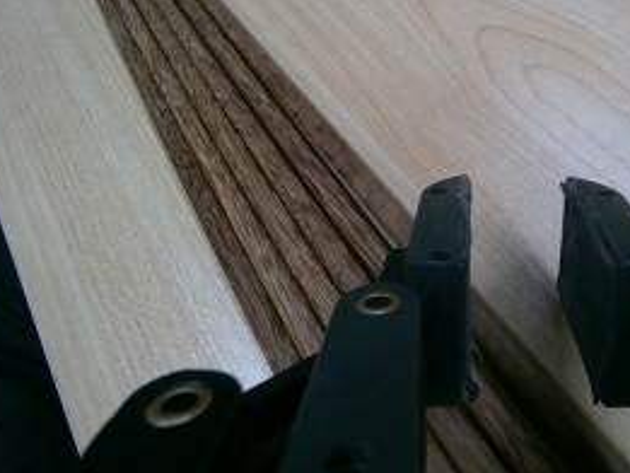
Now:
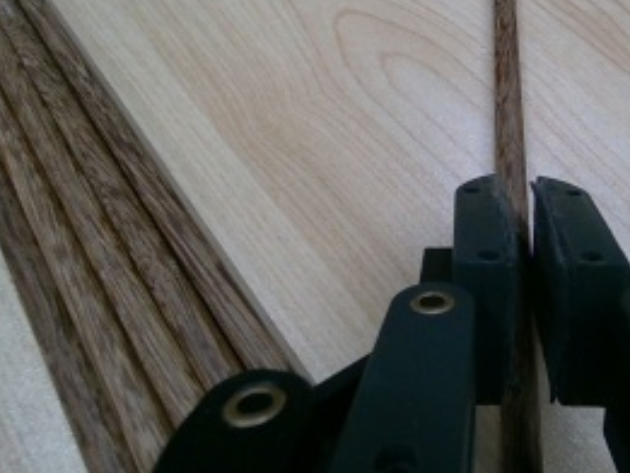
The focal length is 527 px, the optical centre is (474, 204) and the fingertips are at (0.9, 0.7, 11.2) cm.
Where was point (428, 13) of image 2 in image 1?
[565, 23]
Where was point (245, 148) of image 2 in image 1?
[407, 163]
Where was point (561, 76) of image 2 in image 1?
out of view
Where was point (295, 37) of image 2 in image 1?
[441, 55]
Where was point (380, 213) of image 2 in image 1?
[541, 221]
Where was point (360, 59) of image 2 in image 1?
[505, 73]
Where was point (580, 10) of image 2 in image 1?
out of view
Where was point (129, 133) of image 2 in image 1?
[309, 151]
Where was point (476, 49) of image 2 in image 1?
[616, 56]
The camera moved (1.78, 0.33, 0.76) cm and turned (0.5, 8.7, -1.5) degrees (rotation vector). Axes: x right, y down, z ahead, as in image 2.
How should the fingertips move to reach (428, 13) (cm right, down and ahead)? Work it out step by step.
Match in image 1: (565, 23)
Lens distortion: small
Without the rotation = (565, 23) rotated by (-0.5, -8.7, 1.5) degrees = (488, 32)
Disparity in x = 488 - 428 = 60 px
Pixels from centre = 488 - 474 = 14 px
Depth = (focal length × move right - pixels from centre × move ahead) / disparity = (527 × 1.78 - 14 × 0.76) / 60 = (938.06 - 10.64) / 60 = 927.42 / 60 = 15.5 cm
Right of the camera = (x - centre x) × depth / focal length = (428 - 474) × 15.5 / 527 = -1.4 cm
Down from the camera = (y - centre y) × depth / focal length = (13 - 204) × 15.5 / 527 = -5.6 cm
From the fingertips = (right, down, depth) - fingertips = (-1.4, -5.6, 15.5) - (0.9, 0.7, 11.2) = (-2.3, -6.3, 4.3) cm
Would the fingertips close on that exact spot? no
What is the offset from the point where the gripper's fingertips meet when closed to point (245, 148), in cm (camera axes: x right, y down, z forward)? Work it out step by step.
Match in image 1: (407, 163)
Lens distortion: small
Without the rotation = (407, 163) rotated by (-0.5, -8.7, 1.5) degrees = (325, 164)
Disparity in x = 325 - 245 = 80 px
Pixels from centre = 325 - 474 = -149 px
Depth = (focal length × move right - pixels from centre × move ahead) / disparity = (527 × 1.78 - (-149) × 0.76) / 80 = (938.06 - (-113.24)) / 80 = 1051.3 / 80 = 13.1 cm
Right of the camera = (x - centre x) × depth / focal length = (245 - 474) × 13.1 / 527 = -5.7 cm
Down from the camera = (y - centre y) × depth / focal length = (148 - 204) × 13.1 / 527 = -1.4 cm
From the fingertips = (right, down, depth) - fingertips = (-5.7, -1.4, 13.1) - (0.9, 0.7, 11.2) = (-6.6, -2.1, 1.9) cm
Would the fingertips close on that exact spot? no
